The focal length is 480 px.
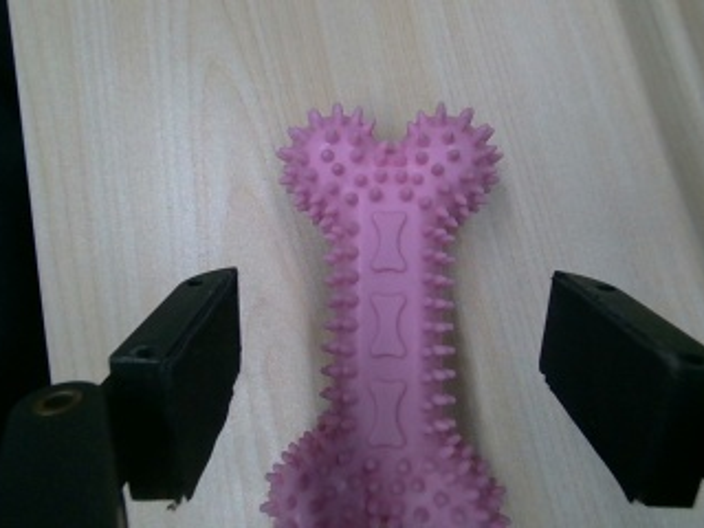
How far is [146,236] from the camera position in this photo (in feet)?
0.493

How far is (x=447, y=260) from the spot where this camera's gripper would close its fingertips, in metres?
0.023

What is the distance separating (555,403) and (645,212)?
0.063 m

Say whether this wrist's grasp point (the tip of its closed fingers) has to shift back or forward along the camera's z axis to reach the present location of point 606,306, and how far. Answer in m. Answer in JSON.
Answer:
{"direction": "back", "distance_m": 0.030}

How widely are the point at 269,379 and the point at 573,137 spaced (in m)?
0.119

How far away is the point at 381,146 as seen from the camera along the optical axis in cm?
12.3

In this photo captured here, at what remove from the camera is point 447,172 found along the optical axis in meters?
0.121

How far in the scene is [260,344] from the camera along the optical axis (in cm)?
14.4

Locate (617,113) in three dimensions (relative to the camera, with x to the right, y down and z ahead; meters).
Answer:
(0.082, -0.047, 0.148)

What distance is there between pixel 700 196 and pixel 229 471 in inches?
6.37

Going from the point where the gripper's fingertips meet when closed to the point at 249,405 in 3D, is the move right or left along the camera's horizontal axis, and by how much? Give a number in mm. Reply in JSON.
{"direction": "left", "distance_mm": 37}

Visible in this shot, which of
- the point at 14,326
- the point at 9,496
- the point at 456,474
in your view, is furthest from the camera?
the point at 14,326

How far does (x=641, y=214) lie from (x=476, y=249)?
0.050 metres

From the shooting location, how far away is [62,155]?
0.155 meters

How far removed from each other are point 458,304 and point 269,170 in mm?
72

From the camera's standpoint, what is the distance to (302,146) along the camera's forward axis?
123 mm

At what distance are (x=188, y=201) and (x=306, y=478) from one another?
0.091 m

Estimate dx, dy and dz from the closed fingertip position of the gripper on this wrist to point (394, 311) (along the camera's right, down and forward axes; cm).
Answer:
(0.3, 0.3, 0.3)

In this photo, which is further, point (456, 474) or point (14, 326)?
point (14, 326)

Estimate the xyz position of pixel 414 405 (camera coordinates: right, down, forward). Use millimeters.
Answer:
(15, 33, 113)

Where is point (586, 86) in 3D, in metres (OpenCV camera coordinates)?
(0.073, -0.056, 0.150)

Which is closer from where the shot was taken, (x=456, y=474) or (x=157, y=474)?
(x=157, y=474)

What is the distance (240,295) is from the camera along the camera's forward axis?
146 mm

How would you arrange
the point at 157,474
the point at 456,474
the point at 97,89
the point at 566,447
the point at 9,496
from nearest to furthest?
the point at 9,496
the point at 157,474
the point at 456,474
the point at 566,447
the point at 97,89

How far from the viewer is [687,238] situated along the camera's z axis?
0.142m

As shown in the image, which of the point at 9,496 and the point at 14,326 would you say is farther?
the point at 14,326

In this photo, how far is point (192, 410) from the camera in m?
0.075
